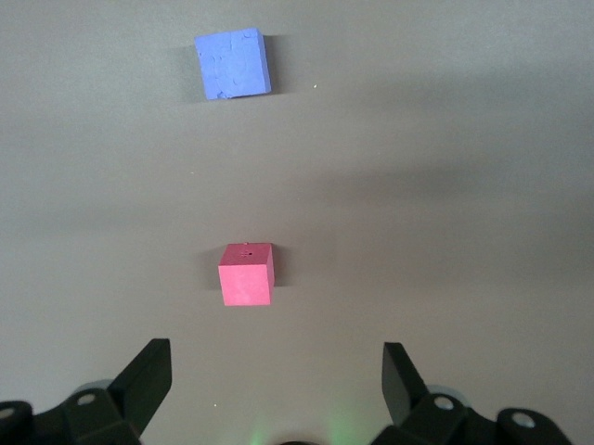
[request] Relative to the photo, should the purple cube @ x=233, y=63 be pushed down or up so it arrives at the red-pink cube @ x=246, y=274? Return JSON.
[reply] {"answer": "down"}
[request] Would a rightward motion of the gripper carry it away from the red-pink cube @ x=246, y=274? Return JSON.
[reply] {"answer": true}
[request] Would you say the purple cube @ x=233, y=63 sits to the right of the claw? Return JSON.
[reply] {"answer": false}
